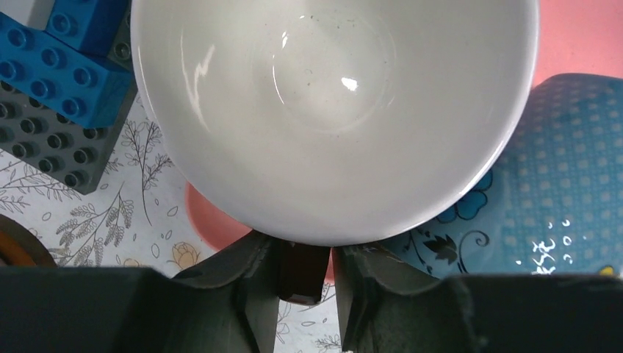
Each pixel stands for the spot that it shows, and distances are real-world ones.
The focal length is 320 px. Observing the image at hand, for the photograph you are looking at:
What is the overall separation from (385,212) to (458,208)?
3.6cm

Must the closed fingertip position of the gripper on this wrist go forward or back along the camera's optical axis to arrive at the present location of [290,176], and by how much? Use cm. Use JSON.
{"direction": "back", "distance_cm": 4.0}

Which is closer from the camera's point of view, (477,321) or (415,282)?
(477,321)

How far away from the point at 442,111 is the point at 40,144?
0.21 meters

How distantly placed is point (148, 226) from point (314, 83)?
0.469ft

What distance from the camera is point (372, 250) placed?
0.09 meters

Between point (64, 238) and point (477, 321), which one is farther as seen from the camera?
point (64, 238)

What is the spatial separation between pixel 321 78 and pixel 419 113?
0.04 metres

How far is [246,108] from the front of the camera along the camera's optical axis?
0.387 feet

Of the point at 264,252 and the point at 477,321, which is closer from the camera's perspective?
the point at 477,321

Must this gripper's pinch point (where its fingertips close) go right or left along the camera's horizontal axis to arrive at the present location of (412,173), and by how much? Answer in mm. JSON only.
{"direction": "right", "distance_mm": 33}

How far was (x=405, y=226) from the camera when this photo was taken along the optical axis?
3.63 inches

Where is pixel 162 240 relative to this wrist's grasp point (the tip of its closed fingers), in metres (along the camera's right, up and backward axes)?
(-0.093, -0.020, -0.049)

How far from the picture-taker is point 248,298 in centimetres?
6.3

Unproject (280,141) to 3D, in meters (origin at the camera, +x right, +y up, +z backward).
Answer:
(-0.012, 0.014, -0.118)

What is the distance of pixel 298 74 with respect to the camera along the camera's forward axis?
12.6 cm

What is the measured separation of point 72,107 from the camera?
0.15m

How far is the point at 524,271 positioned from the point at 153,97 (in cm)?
13.0

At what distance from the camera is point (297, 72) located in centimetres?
12.6

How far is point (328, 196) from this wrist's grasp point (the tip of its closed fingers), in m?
0.05

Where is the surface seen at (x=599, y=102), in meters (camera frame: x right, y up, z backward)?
(0.099, 0.027, -0.108)

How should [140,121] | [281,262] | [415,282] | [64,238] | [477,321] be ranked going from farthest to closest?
[64,238] > [140,121] > [281,262] > [415,282] > [477,321]

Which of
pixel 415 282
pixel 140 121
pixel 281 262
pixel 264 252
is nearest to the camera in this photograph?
pixel 415 282

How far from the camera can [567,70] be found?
0.15 metres

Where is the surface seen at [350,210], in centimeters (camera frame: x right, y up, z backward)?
(1.2, -1.0, -10.0)

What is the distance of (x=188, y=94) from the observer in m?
0.10
